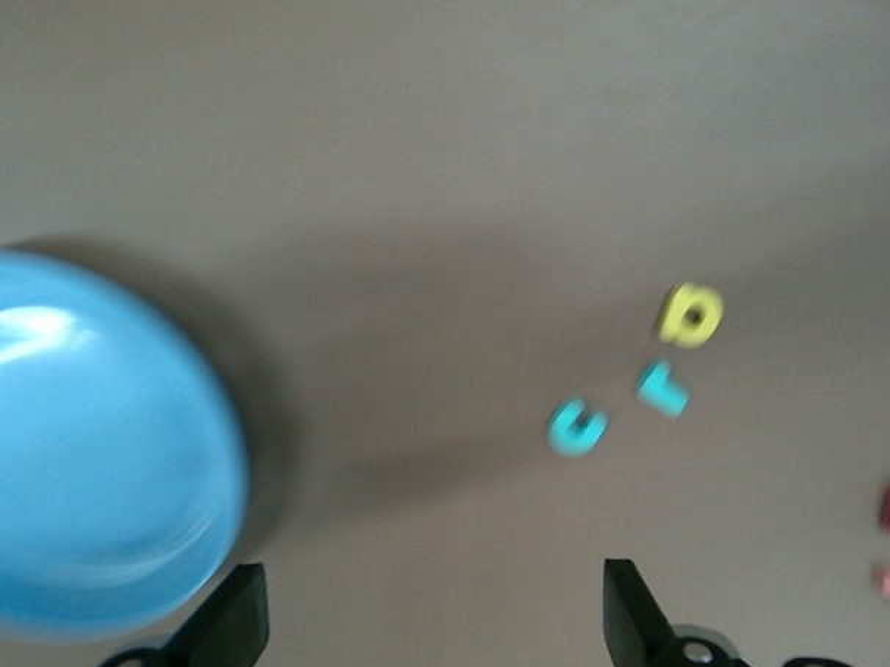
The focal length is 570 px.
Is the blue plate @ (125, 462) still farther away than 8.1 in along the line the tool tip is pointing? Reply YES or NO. NO
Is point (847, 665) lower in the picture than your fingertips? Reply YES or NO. YES
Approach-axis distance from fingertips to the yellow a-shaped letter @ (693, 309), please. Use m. 0.117 m
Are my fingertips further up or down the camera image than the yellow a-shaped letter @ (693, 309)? down
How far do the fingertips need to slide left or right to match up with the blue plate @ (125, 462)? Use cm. 16.9 cm to the left
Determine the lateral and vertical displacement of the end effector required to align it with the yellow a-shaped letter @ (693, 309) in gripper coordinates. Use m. 0.116 m to the right, 0.076 m up
